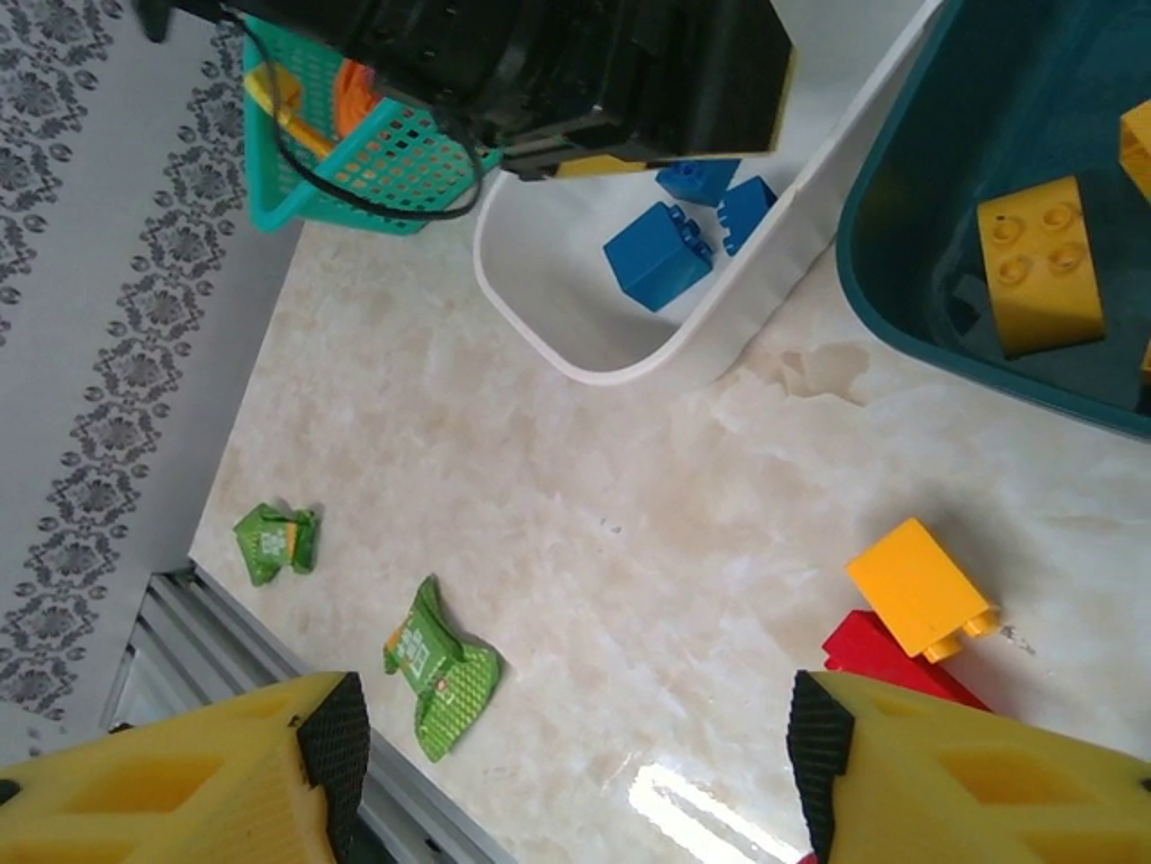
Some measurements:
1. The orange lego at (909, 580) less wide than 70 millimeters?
yes
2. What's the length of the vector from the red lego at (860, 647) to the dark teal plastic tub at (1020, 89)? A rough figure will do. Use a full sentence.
The 3D distance between the red lego at (860, 647) and the dark teal plastic tub at (1020, 89) comes to 231 millimeters.
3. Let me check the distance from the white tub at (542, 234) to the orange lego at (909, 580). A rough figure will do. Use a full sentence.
The orange lego at (909, 580) lies at a distance from the white tub at (542, 234) of about 266 millimeters.
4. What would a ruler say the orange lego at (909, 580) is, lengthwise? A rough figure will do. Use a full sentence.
Taking its longest dimension, the orange lego at (909, 580) measures about 44 millimeters.
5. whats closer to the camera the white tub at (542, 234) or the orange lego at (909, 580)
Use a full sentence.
Of the white tub at (542, 234) and the orange lego at (909, 580), the camera is closer to the orange lego.
